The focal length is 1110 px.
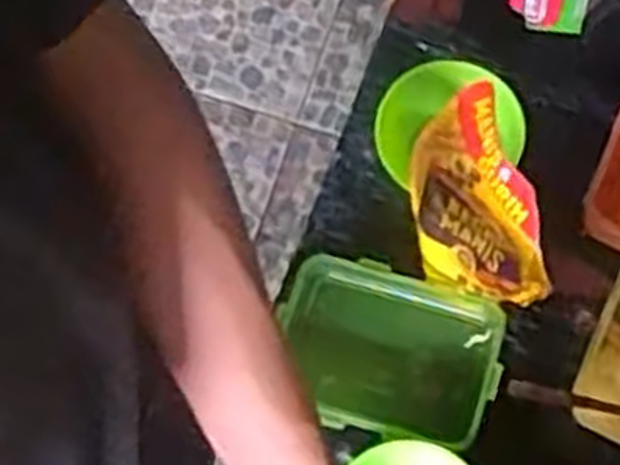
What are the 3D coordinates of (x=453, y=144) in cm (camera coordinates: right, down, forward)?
(9.2, -5.6, 69.8)

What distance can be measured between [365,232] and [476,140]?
223 millimetres

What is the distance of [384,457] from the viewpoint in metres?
0.80

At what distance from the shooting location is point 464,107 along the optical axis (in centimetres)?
67.9

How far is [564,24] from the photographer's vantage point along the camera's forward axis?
2.944 feet

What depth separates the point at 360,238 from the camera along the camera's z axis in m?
0.88

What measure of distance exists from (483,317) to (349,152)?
17.3cm

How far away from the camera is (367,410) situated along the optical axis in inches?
32.06

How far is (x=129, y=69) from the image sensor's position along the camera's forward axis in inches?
19.11

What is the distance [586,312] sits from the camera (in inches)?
32.84

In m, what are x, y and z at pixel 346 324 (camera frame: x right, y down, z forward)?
(0.030, 0.072, 0.868)

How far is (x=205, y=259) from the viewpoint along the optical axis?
1.629 feet

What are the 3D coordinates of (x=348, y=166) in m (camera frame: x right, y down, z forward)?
(0.032, -0.053, 0.887)

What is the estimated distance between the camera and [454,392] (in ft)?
2.77
